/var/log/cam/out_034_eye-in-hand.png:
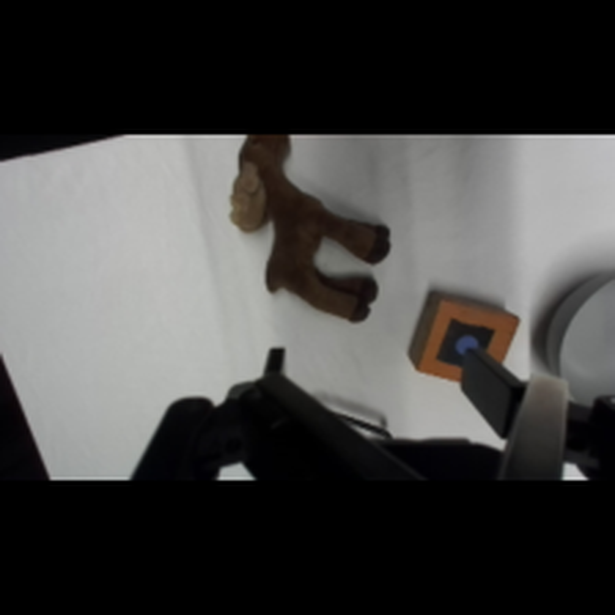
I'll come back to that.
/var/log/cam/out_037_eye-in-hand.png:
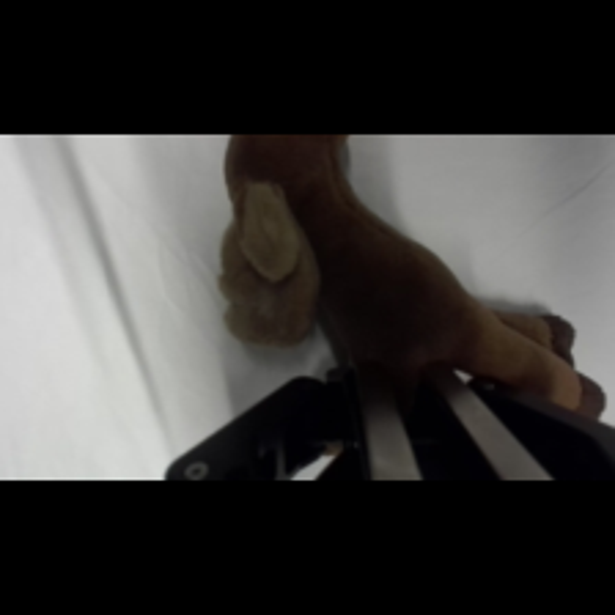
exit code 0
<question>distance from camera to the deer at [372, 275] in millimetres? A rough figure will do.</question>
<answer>Around 128 millimetres.</answer>
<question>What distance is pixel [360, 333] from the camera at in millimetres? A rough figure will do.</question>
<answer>Around 132 millimetres.</answer>
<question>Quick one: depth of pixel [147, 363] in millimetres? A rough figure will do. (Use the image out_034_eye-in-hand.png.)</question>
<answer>Around 433 millimetres.</answer>
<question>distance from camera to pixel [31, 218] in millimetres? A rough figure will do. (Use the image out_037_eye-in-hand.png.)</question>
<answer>Around 156 millimetres.</answer>
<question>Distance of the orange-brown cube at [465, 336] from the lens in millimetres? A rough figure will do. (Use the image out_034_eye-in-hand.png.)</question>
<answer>Around 357 millimetres.</answer>
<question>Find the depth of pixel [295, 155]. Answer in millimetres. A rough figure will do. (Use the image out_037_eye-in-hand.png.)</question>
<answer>Around 124 millimetres.</answer>
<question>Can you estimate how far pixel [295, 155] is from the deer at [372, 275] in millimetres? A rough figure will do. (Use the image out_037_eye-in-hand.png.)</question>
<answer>Around 54 millimetres.</answer>
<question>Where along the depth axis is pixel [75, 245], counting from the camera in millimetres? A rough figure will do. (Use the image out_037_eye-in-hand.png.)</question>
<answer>Around 158 millimetres.</answer>
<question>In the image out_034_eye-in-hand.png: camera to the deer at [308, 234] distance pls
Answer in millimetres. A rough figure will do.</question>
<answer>Around 335 millimetres.</answer>
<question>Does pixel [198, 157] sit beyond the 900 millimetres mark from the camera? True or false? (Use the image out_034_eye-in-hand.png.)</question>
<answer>False.</answer>
